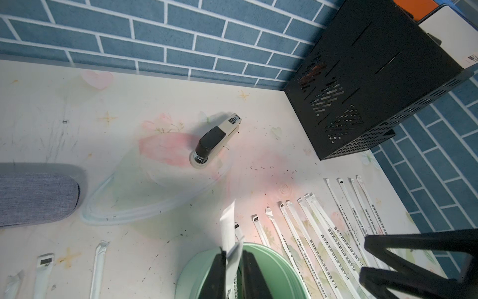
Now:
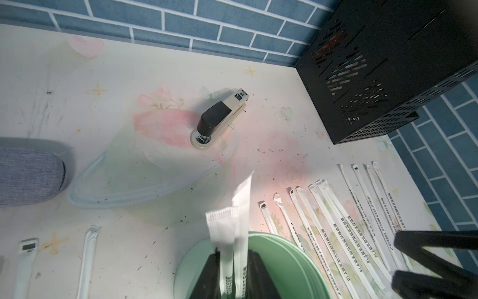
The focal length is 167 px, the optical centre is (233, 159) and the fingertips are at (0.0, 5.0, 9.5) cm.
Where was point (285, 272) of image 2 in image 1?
[271, 277]
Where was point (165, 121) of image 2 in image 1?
[167, 144]
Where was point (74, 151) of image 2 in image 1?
[86, 173]
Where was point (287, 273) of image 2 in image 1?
[273, 278]
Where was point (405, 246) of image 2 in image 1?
[373, 249]
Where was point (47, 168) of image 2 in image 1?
[65, 190]
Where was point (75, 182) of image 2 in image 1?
[87, 201]
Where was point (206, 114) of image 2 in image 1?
[203, 139]
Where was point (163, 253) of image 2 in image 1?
[165, 265]
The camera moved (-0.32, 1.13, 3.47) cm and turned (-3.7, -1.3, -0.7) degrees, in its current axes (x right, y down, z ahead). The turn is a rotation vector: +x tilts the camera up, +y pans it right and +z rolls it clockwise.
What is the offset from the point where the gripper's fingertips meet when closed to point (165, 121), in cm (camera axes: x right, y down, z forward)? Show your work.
Match in image 1: (167, 144)
Lens distortion: small, but non-square pixels can throw off triangulation
Depth by eye ≈ 29.4 cm
Right of the camera ≈ -11.9 cm
Down from the camera ≈ -6.2 cm
Offset = (right, down, depth) - fingertips = (-11.9, -6.2, 29.4) - (0.0, 5.0, 9.5) = (-11.9, -11.2, 19.9) cm
Between the fingers? no
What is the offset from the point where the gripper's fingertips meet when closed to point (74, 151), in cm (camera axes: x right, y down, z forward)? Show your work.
Match in image 1: (86, 173)
Lens distortion: small
Without the rotation = (86, 173) rotated by (3.7, 1.3, 0.7) degrees = (93, 160)
Shift in x = 93 - 74 = 19 px
Pixels from centre = 93 - 233 = -140 px
Depth = (focal length * move right - pixels from centre * move ahead) / shift = (167 * (-0.32) - (-140) * 3.47) / 19 = (-53.44 - (-485.8)) / 19 = 432.36 / 19 = 22.8 cm
Right of the camera ≈ -21.6 cm
Down from the camera ≈ -1.2 cm
Offset = (right, down, depth) - fingertips = (-21.6, -1.2, 22.8) - (0.0, 5.0, 9.5) = (-21.6, -6.2, 13.3) cm
Between the fingers? no
